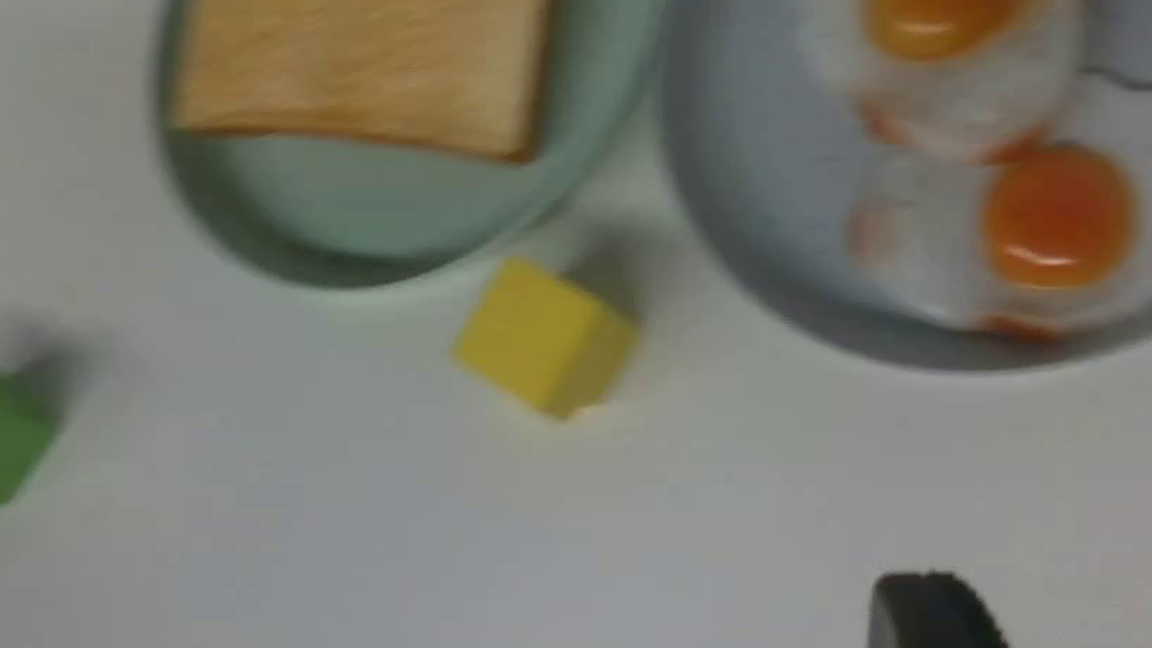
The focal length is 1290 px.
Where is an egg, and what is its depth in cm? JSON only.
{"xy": [1033, 246], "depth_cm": 32.8}
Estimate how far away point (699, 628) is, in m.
0.35
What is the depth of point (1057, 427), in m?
0.33
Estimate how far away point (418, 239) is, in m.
0.41
